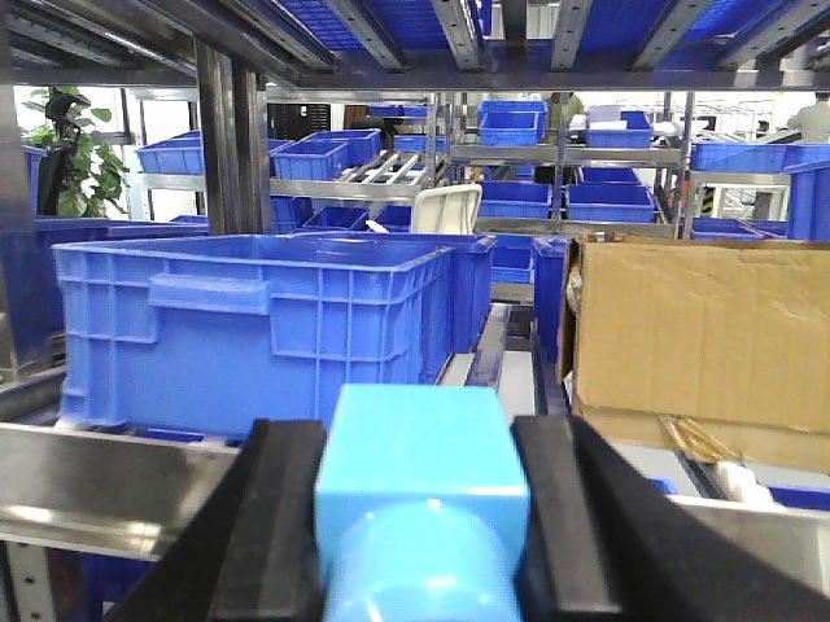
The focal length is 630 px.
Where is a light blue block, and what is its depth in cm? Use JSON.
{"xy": [422, 498], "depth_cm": 9.0}
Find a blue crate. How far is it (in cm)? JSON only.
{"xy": [309, 316], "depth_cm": 51.2}
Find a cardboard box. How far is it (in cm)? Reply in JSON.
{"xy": [704, 331], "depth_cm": 55.6}
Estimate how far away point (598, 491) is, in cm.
9.3
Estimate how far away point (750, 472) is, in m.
0.550
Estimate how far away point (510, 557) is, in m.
0.090
